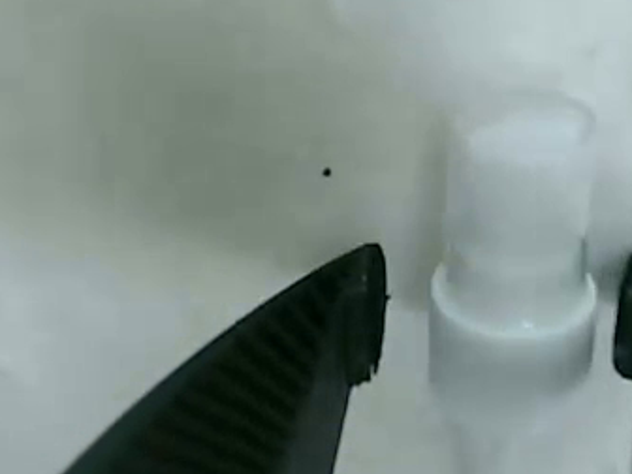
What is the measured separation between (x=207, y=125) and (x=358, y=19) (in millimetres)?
29

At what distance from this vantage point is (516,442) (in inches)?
6.01

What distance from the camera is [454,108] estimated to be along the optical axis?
11.7 cm

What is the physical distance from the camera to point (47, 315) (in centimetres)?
15.5

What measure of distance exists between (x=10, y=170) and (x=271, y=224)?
0.041 meters

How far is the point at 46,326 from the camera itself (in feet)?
0.514

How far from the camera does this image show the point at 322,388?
4.38 inches

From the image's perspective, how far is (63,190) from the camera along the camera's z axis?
13.9 centimetres

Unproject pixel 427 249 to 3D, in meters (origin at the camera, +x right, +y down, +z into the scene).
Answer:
(0.017, 0.002, 0.133)

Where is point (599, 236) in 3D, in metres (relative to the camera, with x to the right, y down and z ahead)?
(0.043, 0.000, 0.125)

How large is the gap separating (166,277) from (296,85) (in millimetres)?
43

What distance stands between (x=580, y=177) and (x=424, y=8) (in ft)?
0.106

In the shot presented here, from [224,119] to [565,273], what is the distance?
5.4 centimetres

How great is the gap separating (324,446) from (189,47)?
0.057m

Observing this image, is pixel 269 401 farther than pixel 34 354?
No

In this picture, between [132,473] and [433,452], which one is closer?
[132,473]

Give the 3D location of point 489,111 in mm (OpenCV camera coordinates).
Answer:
(24, -17, 114)

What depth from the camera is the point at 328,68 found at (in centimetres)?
11.7

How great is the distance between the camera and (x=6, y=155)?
0.137 m

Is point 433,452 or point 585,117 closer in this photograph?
point 585,117

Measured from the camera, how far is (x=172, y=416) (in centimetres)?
10.1
